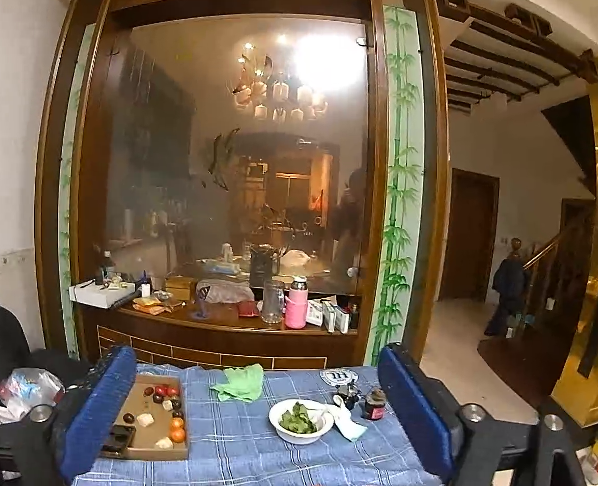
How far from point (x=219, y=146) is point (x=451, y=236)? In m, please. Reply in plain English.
Straight line: 4.57 metres.

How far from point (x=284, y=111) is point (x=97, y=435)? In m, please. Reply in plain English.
Straight line: 1.30 metres.

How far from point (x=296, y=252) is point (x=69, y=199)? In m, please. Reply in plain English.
Straight line: 1.01 metres.

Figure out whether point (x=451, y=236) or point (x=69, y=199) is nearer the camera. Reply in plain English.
Point (x=69, y=199), I think.

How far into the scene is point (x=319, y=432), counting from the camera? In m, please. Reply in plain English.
Its depth is about 0.62 metres.

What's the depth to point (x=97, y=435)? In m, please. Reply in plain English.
Maybe 0.07 metres.

